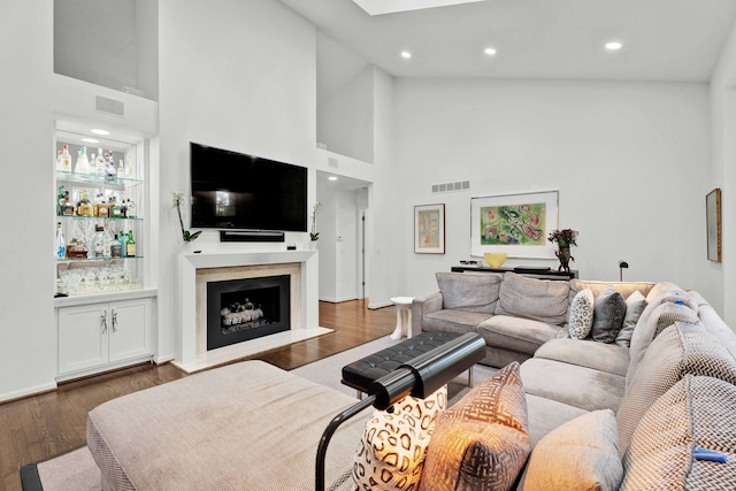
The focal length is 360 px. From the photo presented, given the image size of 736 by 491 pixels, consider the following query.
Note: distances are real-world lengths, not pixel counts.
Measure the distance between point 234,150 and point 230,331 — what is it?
2.10 meters

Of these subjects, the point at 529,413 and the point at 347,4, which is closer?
the point at 529,413

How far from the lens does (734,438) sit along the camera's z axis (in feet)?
2.04

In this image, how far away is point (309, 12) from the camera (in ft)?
15.4

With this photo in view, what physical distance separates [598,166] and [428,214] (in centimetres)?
266

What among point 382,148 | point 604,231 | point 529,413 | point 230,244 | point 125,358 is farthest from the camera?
point 382,148

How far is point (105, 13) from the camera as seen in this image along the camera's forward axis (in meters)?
3.84

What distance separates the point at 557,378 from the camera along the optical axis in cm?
200

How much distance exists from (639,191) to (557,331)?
9.39 ft

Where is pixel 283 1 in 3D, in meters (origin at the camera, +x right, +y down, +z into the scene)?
(-1.06, -3.07, 4.55)

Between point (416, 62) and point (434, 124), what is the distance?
1115mm

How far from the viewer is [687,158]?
445 cm

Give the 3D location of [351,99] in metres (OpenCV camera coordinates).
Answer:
(-0.31, -2.70, 6.69)

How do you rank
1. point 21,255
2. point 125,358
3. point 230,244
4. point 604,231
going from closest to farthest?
point 21,255 < point 125,358 < point 230,244 < point 604,231

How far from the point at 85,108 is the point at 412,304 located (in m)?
3.57

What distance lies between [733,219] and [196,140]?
539 centimetres

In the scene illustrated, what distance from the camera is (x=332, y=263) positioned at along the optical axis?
7.16 metres

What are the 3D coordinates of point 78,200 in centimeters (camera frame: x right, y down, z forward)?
(-271, -42, 339)

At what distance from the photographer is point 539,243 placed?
5.44 meters

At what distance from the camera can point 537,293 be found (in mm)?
3551

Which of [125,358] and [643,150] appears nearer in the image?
[125,358]

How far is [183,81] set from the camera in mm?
3754

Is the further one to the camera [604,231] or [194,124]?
[604,231]
